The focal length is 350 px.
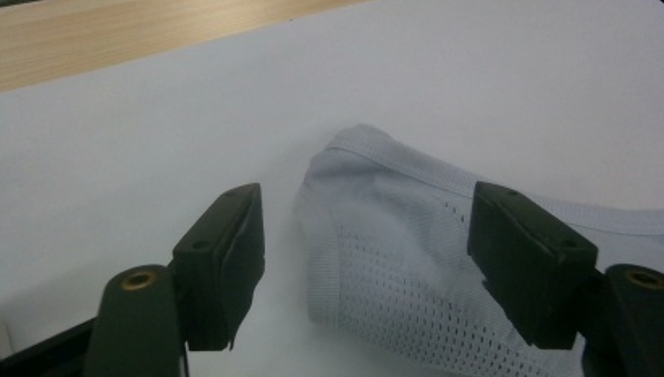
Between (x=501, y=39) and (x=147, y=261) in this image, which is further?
(x=501, y=39)

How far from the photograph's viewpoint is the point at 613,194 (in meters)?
0.250

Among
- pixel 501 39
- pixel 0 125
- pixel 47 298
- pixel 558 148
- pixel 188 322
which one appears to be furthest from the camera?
pixel 501 39

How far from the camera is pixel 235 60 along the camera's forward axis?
24.3 centimetres

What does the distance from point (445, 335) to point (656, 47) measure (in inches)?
14.90

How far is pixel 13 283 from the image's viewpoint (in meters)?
0.164

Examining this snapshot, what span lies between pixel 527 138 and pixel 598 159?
0.193 feet

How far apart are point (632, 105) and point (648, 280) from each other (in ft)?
1.045

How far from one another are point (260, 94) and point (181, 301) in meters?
0.188

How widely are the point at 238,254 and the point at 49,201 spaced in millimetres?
164

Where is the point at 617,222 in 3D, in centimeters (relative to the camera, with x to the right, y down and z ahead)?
(18.0, 2.1, 21.9)

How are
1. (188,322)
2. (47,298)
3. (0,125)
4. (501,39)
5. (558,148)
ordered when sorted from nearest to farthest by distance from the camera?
1. (188,322)
2. (47,298)
3. (0,125)
4. (558,148)
5. (501,39)

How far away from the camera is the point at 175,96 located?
22.2 centimetres

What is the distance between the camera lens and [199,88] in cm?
22.8

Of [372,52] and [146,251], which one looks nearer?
[146,251]

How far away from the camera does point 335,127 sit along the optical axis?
234 mm

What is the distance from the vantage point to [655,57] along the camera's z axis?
0.332 metres

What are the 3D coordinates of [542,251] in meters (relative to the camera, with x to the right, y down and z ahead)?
(0.043, 0.013, 0.071)

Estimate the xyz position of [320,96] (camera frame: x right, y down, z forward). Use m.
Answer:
(-0.008, -0.064, 0.243)

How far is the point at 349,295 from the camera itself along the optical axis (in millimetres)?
171

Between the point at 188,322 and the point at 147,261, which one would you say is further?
the point at 147,261

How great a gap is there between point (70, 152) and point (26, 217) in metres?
0.040

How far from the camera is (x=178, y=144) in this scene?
209mm
